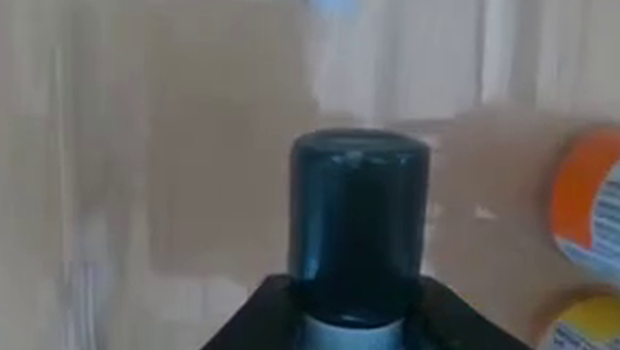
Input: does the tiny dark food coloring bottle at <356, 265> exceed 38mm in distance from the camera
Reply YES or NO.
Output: YES
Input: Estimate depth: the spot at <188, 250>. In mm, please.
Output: 156mm
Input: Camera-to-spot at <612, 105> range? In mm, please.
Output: 161mm
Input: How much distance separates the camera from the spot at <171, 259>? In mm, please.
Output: 156mm
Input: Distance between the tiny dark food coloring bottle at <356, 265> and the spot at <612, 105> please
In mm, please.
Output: 97mm
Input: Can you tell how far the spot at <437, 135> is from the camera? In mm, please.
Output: 157mm
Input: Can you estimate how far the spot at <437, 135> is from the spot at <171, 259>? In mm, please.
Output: 66mm
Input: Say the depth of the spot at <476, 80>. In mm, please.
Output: 157mm
